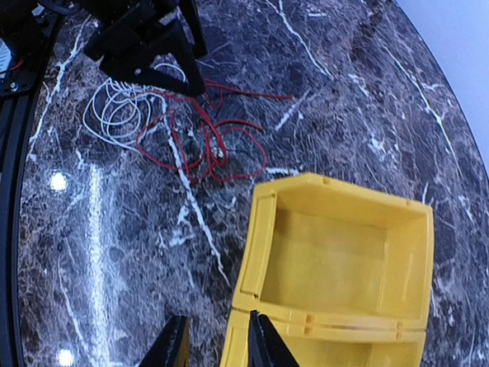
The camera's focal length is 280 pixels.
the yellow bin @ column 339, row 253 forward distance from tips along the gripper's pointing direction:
15.9 centimetres
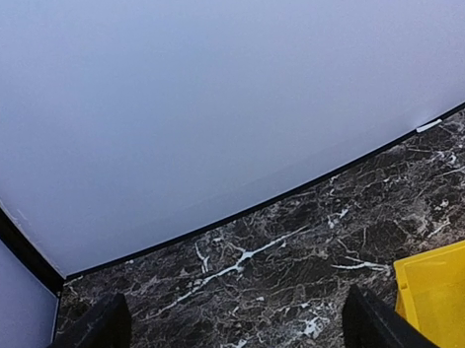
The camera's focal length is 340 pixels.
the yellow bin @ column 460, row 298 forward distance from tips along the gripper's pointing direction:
13.1 centimetres
